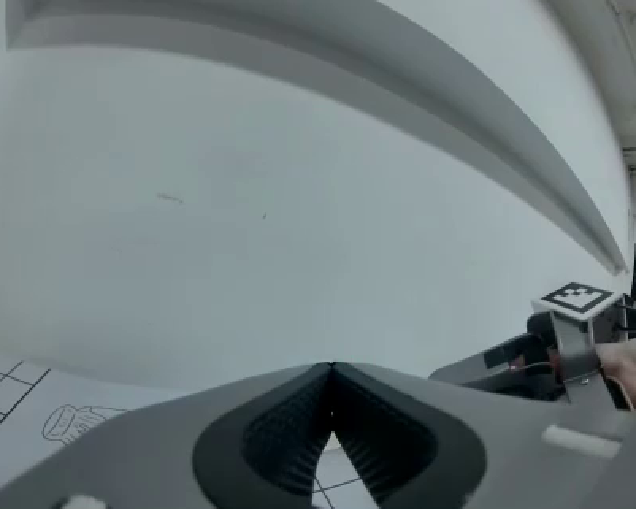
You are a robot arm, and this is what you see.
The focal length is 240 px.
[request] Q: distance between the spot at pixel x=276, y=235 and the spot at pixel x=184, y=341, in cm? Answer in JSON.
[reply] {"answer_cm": 26.2}
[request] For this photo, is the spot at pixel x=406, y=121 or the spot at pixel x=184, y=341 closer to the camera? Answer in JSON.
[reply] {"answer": "spot at pixel x=184, y=341"}
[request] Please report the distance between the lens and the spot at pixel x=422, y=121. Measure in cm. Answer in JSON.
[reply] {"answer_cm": 53.0}
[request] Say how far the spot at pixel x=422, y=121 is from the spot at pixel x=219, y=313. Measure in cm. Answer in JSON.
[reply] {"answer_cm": 64.2}
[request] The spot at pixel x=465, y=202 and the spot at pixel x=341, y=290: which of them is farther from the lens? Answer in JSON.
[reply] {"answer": "spot at pixel x=465, y=202"}
